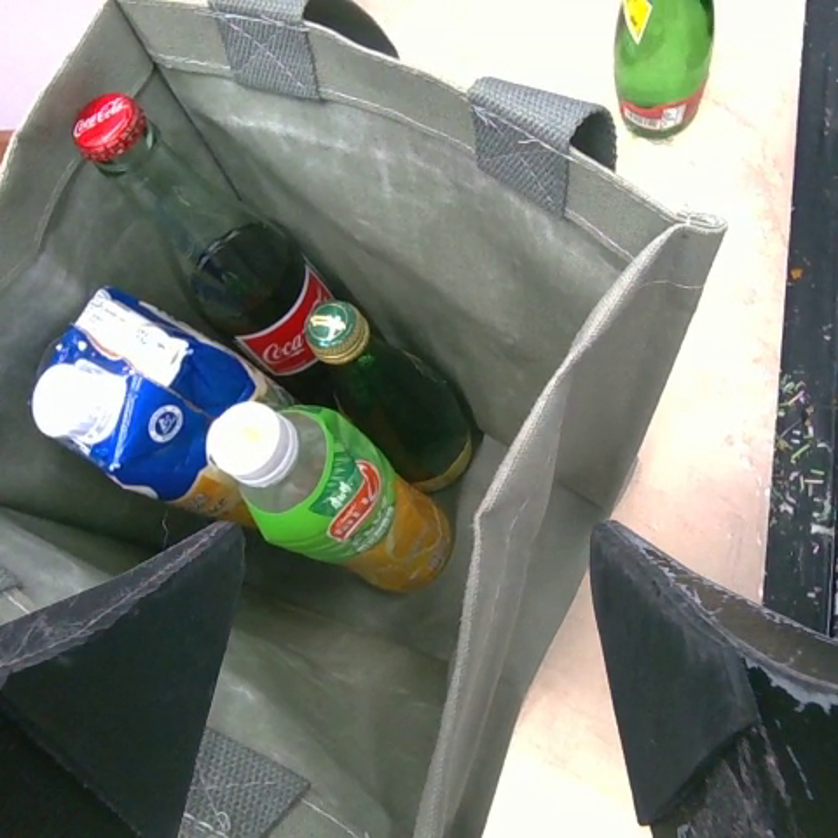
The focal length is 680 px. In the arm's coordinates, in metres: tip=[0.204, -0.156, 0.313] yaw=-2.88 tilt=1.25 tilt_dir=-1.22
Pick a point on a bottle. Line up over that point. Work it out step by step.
Bottle: pixel (666, 35)
Where the gripper would land: (563, 652)
Offset right in the picture ≈ 0.107 m
Offset up in the picture ≈ 0.382 m
Picture right, in the arm's axes = (cos(yaw), sin(yaw)) = (cos(-2.88), sin(-2.88)) = (-0.966, -0.259)
Picture up, in the arm's axes = (-sin(yaw), cos(yaw)) = (0.259, -0.966)
Move = offset right × picture right + offset up × picture up = 0.107 × (-0.966, -0.259) + 0.382 × (0.259, -0.966) = (-0.004, -0.397) m
New position = tip + move = (0.204, -0.156) + (-0.004, -0.397) = (0.200, -0.553) m
Distance to move = √((-0.004)² + (-0.397)²) = 0.397 m
Lined up already (within 0.02 m)? 0.397 ≥ 0.02, so no
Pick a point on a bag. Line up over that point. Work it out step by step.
Bag: pixel (472, 217)
Where the gripper would land: (563, 652)
Offset right in the picture ≈ -0.001 m
Offset up in the picture ≈ 0.144 m
Picture right, in the arm's axes = (cos(yaw), sin(yaw)) = (cos(-2.88), sin(-2.88)) = (-0.966, -0.259)
Picture up, in the arm's axes = (-sin(yaw), cos(yaw)) = (0.259, -0.966)
Move = offset right × picture right + offset up × picture up = -0.001 × (-0.966, -0.259) + 0.144 × (0.259, -0.966) = (0.038, -0.139) m
New position = tip + move = (0.204, -0.156) + (0.038, -0.139) = (0.242, -0.295) m
Distance to move = √(0.038² + (-0.139)²) = 0.144 m
Lined up already (within 0.02 m)? 0.144 ≥ 0.02, so no
